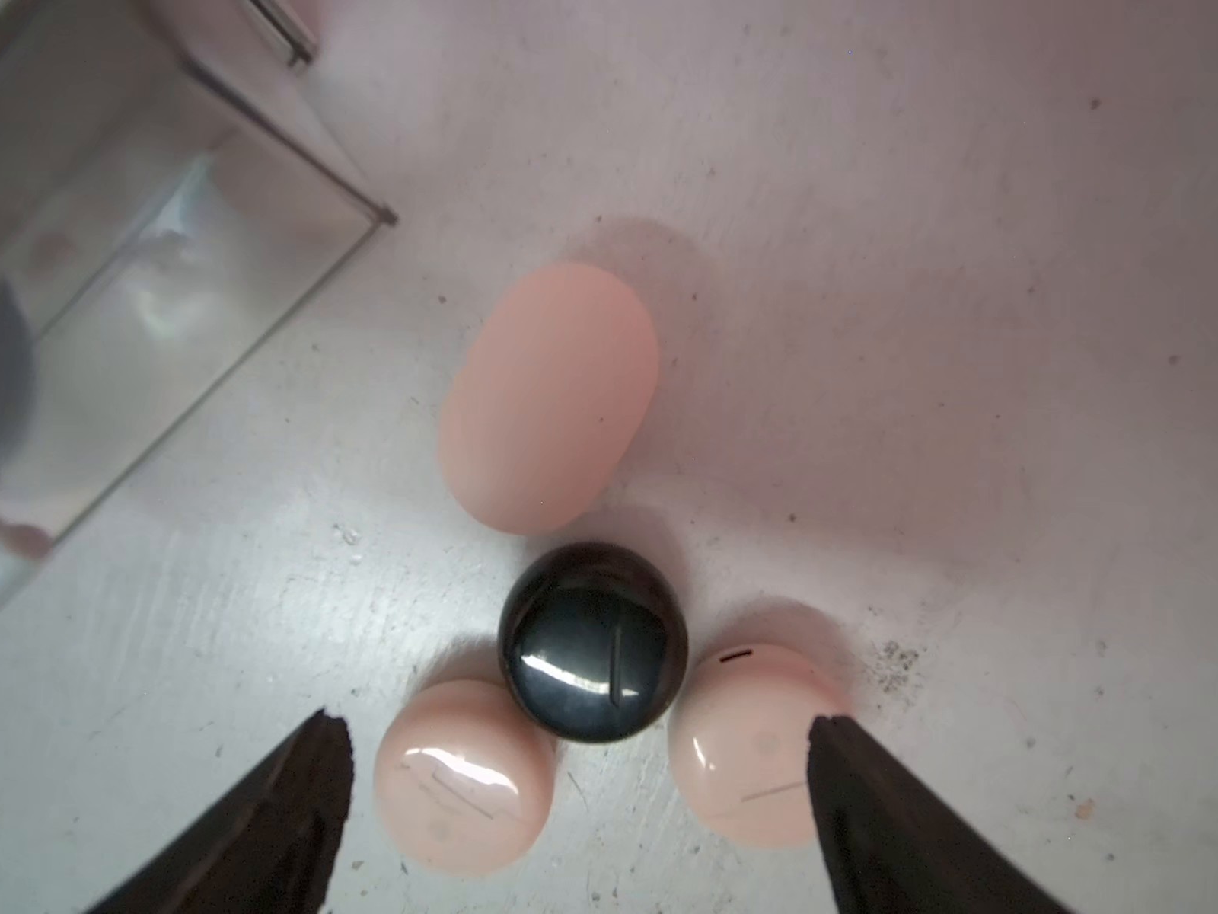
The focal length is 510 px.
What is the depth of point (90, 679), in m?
0.15
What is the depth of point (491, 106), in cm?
12.5
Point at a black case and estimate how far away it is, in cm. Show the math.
Position in the image: (594, 643)
Edge pixels: (504, 676), (680, 610)
Span in the image = sqrt((680 - 504)^2 + (676 - 610)^2) = 188 px
Actual span ≈ 4.8 cm
Depth = focal length * actual span / span in the image = 510 * 4.8 / 188 = 13.0 cm
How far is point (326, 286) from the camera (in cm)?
13.2
